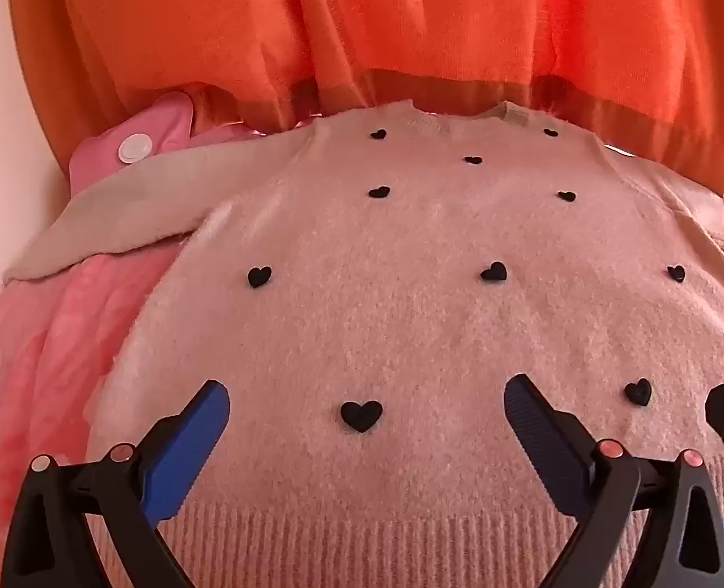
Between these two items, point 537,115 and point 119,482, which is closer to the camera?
point 119,482

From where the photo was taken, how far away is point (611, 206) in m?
0.246

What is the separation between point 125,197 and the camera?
1.247ft

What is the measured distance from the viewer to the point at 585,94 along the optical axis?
30.8 centimetres

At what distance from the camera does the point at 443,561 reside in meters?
0.106

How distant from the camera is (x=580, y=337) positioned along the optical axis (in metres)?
0.171

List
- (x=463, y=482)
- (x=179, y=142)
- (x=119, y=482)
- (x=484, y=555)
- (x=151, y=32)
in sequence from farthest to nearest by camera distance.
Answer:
(x=179, y=142)
(x=151, y=32)
(x=463, y=482)
(x=484, y=555)
(x=119, y=482)

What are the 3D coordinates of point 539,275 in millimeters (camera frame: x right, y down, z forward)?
(120, -12, 207)

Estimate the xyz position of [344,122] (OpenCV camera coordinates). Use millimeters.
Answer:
(-25, -237, 427)

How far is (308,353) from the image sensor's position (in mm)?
191

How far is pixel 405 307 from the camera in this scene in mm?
206

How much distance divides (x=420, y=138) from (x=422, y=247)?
0.211 meters

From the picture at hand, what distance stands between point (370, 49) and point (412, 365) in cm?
37.8

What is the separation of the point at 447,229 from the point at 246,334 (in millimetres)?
165

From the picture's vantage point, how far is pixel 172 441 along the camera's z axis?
0.229 ft

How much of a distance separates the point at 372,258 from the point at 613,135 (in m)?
0.378

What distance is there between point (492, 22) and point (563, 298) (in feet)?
1.080

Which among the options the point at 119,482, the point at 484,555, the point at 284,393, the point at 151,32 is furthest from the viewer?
the point at 151,32

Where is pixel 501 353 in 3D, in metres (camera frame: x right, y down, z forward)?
(0.077, 0.033, 0.175)

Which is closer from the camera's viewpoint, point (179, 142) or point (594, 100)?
point (594, 100)

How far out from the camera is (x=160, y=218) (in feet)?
1.130

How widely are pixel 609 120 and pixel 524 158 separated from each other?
0.158 meters

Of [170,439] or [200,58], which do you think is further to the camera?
[200,58]
